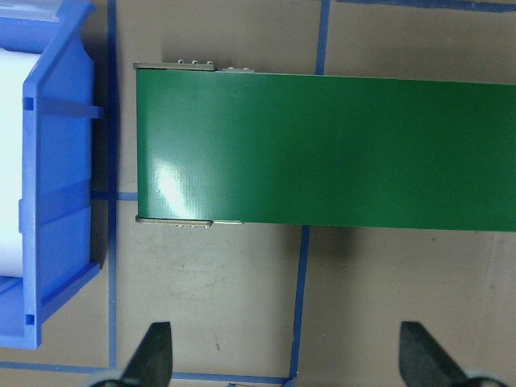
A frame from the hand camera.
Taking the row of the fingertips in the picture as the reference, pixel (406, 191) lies above it.
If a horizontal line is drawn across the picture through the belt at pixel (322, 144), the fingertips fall below it.
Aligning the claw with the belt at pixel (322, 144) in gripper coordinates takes 5cm to the right and 8cm up.
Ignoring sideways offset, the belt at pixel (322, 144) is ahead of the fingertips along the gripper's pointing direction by 23cm.
